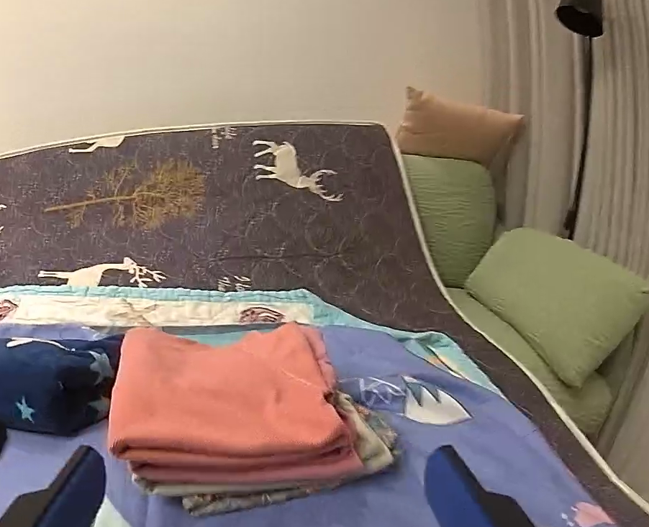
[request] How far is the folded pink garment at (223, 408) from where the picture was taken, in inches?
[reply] ~13.3 inches
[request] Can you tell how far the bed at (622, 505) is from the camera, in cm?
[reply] ~42.8 centimetres
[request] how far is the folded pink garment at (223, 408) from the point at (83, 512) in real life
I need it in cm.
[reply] ~26.1 centimetres
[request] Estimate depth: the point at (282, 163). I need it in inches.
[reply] ~48.4 inches
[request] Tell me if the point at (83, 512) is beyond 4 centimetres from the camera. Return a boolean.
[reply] true
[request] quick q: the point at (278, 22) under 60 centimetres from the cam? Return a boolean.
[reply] false
